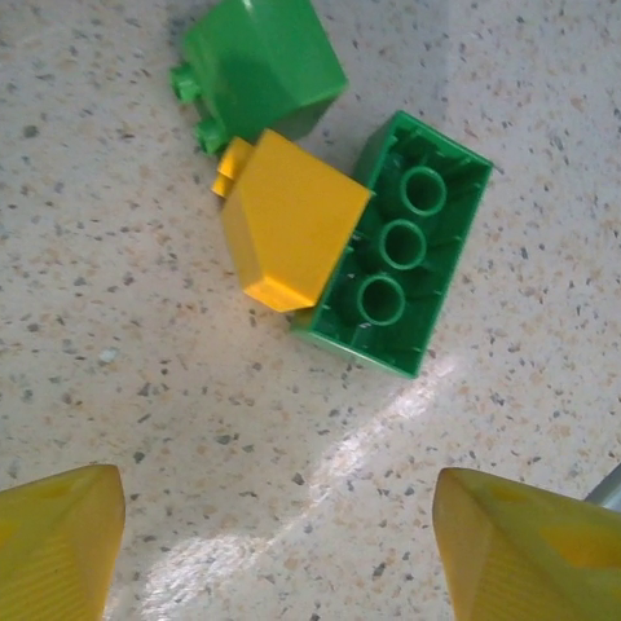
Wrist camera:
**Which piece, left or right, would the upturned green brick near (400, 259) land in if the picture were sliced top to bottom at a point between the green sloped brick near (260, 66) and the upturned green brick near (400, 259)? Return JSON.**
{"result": "right"}

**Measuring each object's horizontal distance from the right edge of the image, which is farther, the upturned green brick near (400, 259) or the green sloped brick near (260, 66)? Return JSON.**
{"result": "the green sloped brick"}

